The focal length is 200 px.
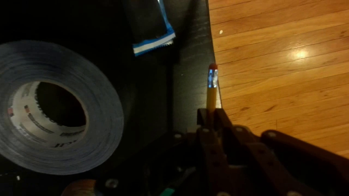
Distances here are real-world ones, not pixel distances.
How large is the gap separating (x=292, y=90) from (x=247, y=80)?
26.1 cm

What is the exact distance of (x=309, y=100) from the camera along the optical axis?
3.608ft

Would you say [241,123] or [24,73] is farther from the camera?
[241,123]

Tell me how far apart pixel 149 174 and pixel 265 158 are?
55mm

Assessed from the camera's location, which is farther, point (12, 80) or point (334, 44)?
point (334, 44)

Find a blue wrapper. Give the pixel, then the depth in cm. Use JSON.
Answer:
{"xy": [154, 44], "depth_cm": 22.1}

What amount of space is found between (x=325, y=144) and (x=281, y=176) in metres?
1.442

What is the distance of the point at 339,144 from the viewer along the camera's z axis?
1211 millimetres

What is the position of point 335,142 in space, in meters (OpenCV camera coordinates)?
(0.959, 0.260, 1.203)

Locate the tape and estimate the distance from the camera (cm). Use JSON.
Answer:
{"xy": [104, 114], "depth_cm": 21.2}

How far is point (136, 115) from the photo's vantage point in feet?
0.879

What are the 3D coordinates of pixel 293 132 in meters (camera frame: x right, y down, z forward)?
(0.684, 0.195, 1.167)

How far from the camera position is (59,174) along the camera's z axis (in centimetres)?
23.5

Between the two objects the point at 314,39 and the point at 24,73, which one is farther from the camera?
the point at 314,39

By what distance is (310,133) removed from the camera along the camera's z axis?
3.858 ft

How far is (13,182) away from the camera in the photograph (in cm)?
29.2

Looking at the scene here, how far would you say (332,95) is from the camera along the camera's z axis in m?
1.095

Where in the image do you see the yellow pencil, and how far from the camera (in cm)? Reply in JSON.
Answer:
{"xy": [211, 96], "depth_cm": 15.2}

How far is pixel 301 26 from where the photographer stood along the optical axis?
0.960 m

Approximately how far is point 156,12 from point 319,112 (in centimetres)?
125.0
